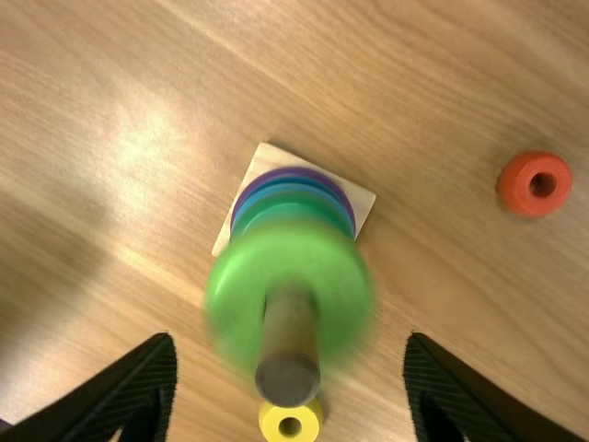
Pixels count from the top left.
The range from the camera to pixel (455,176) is 0.249 meters.
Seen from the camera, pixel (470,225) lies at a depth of 0.256 meters.
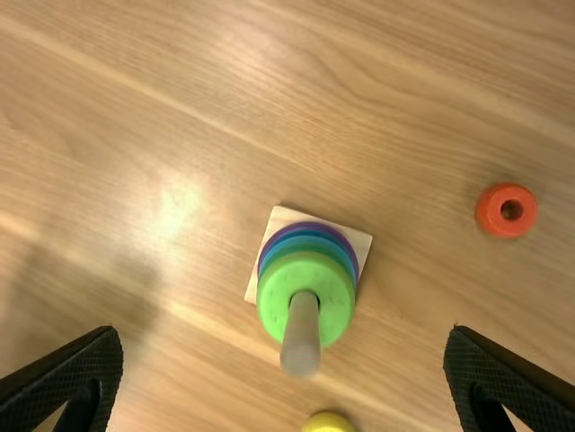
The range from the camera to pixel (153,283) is 0.312 meters.
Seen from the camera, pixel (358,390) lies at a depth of 0.305 meters.
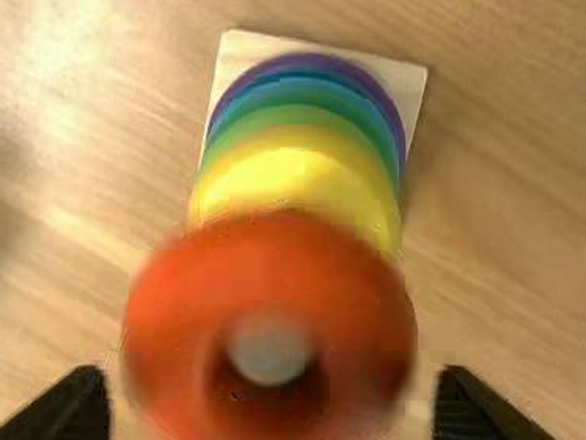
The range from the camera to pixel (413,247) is 0.282 meters.
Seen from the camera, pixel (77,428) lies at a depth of 0.082 meters.
